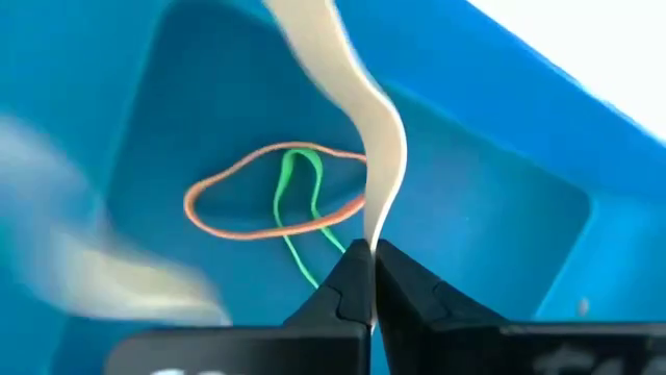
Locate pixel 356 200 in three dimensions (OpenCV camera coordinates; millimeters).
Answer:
(9, 4, 145)

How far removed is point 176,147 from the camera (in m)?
0.121

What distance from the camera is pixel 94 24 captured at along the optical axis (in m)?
0.104

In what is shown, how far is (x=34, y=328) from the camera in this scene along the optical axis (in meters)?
0.122

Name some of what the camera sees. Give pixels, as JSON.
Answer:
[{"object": "tan rubber band", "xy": [380, 156]}, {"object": "orange band", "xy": [224, 214]}]

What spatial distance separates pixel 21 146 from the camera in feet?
0.352

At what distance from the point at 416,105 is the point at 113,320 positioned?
0.149 m

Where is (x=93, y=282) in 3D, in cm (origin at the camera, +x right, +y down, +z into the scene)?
(-9.0, 3.4, 12.4)

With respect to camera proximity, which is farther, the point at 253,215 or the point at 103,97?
the point at 253,215

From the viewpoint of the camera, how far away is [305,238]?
0.146m

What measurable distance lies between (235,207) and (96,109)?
0.186 ft

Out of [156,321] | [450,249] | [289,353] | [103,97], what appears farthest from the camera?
[450,249]

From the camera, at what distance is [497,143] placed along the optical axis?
0.522 feet

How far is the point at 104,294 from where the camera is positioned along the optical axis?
12.7cm

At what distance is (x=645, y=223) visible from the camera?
170 mm

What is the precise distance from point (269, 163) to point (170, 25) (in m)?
0.056

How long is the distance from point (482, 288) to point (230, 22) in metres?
0.175

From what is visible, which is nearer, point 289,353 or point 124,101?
point 289,353
